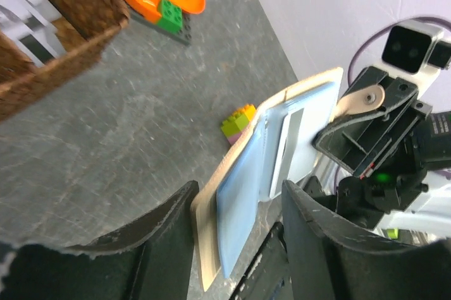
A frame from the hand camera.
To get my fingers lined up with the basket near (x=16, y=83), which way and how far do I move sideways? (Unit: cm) Close to 14 centimeters left.
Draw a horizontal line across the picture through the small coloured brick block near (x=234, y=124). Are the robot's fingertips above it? Nope.
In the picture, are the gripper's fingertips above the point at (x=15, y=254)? Yep.
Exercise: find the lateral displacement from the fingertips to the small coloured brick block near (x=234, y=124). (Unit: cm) My estimate is 1 centimeter left.
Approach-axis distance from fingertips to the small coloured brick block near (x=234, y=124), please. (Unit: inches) 8 inches or so.
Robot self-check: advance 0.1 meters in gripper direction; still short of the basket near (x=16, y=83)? Nope.
